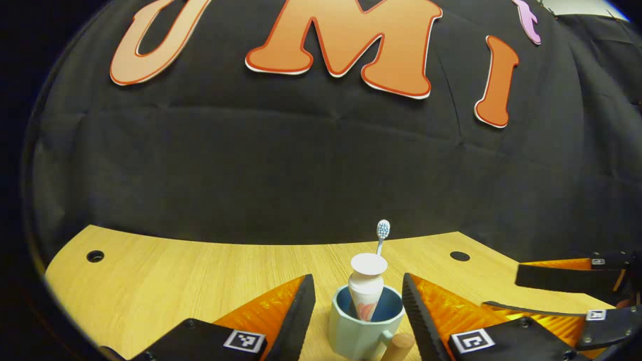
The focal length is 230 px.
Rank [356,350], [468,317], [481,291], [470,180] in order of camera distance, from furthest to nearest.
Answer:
[470,180], [481,291], [356,350], [468,317]

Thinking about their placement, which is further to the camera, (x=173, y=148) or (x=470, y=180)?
(x=470, y=180)

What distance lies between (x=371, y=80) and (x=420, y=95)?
0.12 m

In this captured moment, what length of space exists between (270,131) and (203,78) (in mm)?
188

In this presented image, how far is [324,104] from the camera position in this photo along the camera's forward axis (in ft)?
1.36

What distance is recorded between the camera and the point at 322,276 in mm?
399

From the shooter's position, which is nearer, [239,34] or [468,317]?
[468,317]

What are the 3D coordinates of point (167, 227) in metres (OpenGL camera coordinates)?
(-0.363, -0.115, -0.425)

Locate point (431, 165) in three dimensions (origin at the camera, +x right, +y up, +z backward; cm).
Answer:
(27.4, 4.4, -51.2)

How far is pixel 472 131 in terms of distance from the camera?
50.3cm

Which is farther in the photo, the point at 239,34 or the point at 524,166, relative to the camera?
the point at 524,166

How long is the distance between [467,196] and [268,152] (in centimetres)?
58.0

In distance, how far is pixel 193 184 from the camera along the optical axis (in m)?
0.41

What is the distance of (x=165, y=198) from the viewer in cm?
40.5

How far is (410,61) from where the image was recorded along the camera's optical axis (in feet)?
1.32

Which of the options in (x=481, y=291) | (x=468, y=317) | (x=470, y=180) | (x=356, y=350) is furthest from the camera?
(x=470, y=180)

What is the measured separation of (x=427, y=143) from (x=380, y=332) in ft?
1.52

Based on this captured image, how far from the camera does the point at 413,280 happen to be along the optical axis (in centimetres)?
11.8

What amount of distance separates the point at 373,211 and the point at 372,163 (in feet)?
0.44

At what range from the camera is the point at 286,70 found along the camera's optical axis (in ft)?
1.23

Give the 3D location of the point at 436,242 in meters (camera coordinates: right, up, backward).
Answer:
(0.320, -0.201, -0.555)

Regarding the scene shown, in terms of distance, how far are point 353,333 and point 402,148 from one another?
1.400ft

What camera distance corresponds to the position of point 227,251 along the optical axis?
0.44 m
